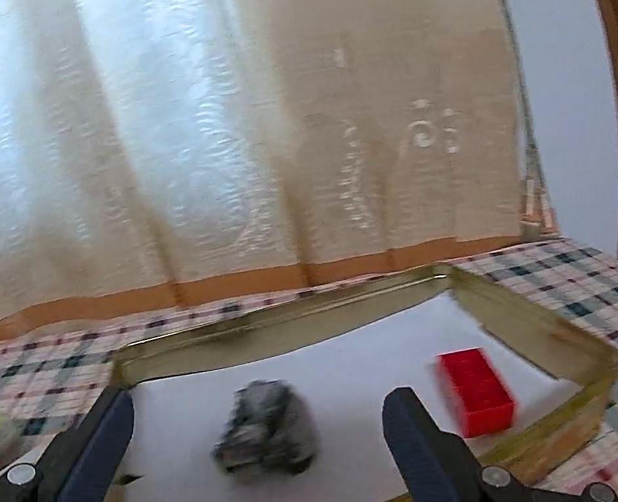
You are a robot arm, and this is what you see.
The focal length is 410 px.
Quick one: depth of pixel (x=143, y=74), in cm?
36.4 cm.
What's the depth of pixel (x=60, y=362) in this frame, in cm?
35.7 cm.
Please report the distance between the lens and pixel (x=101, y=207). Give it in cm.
39.1 cm.
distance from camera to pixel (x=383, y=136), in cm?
42.6 cm.
